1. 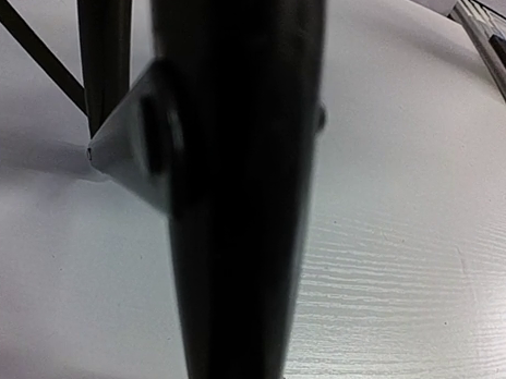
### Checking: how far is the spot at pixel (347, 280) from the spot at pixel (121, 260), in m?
0.114 metres

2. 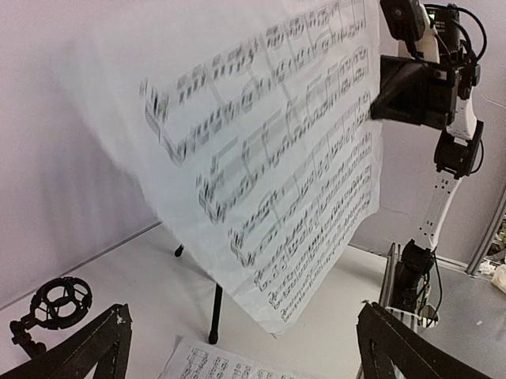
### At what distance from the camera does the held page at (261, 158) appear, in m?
0.135 metres

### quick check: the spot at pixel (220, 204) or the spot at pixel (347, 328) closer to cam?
the spot at pixel (220, 204)

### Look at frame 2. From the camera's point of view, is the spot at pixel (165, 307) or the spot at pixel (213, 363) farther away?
the spot at pixel (165, 307)

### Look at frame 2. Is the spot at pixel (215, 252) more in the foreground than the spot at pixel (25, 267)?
yep

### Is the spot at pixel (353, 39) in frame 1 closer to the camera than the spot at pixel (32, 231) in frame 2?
yep

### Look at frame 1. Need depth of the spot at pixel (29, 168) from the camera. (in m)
0.173 metres

